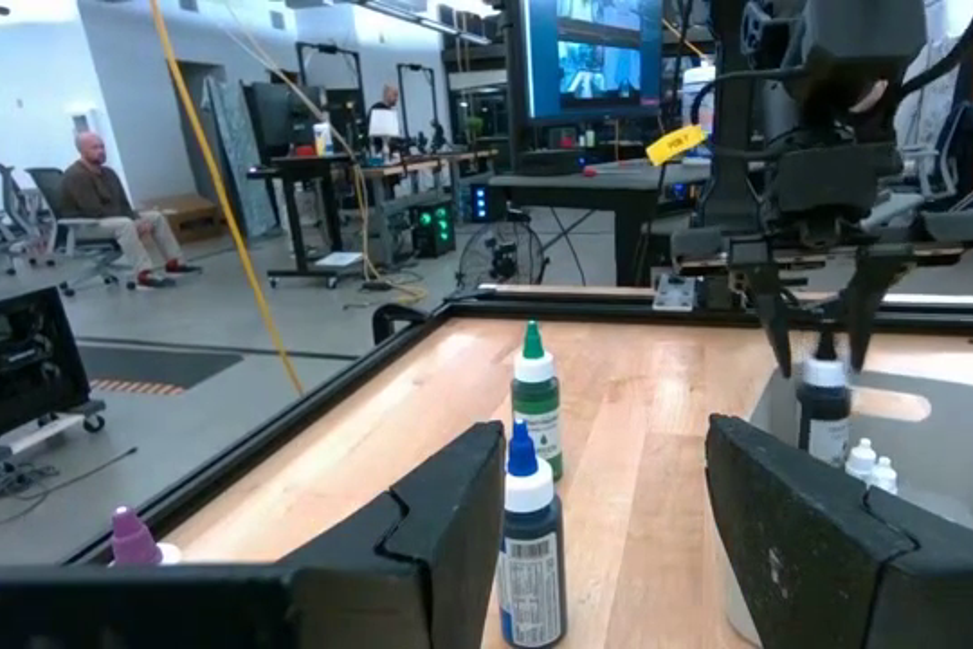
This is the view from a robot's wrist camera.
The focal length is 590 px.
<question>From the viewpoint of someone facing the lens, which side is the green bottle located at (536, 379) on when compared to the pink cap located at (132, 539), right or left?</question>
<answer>Left</answer>
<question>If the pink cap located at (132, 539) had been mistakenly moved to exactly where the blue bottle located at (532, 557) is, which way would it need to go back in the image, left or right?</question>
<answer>Left</answer>
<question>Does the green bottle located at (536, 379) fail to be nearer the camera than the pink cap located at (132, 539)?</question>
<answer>Yes</answer>
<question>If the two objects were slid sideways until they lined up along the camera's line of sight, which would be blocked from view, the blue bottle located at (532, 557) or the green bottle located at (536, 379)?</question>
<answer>The green bottle</answer>
